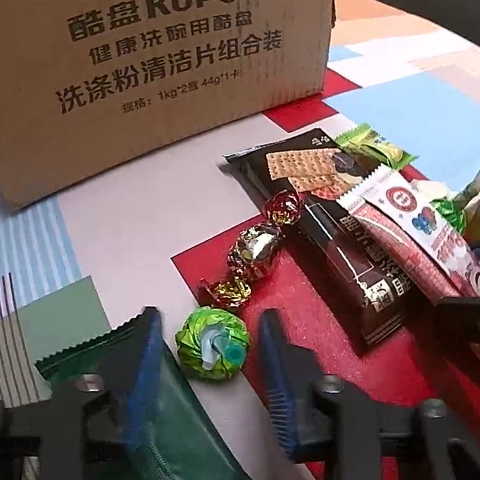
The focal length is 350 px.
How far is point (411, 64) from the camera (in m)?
0.283
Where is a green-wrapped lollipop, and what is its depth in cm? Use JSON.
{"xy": [212, 342], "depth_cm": 11.1}
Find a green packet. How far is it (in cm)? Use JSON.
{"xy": [361, 141], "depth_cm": 18.5}
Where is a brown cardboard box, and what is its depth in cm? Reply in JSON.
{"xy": [98, 33], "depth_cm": 13.9}
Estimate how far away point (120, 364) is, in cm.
8.7
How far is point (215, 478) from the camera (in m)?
0.091
